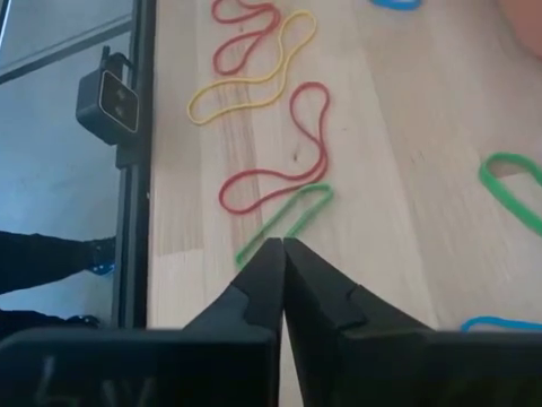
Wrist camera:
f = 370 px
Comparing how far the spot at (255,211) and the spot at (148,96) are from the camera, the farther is the spot at (148,96).
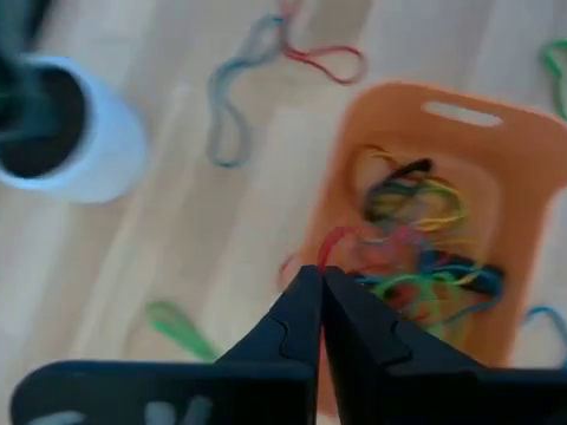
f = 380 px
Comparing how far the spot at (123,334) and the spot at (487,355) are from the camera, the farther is the spot at (123,334).
